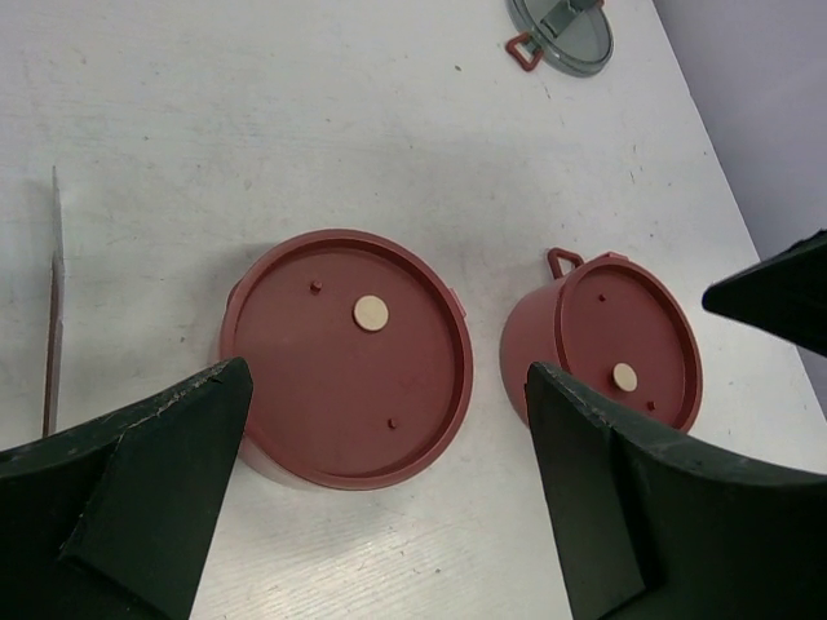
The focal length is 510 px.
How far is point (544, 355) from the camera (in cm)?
35.7
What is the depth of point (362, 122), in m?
0.412
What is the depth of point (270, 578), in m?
0.287
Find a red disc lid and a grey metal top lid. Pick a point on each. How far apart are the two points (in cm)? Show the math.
Red disc lid: at (349, 332), depth ≈ 28.6 cm
Grey metal top lid: at (566, 32), depth ≈ 54.9 cm
Gap across the image ≈ 38.1 cm
Depth gap = 54.9 - 28.6 = 26.3 cm
Total distance = sqrt(gap across the image^2 + depth gap^2) = sqrt(38.1^2 + 26.3^2) = 46.3 cm
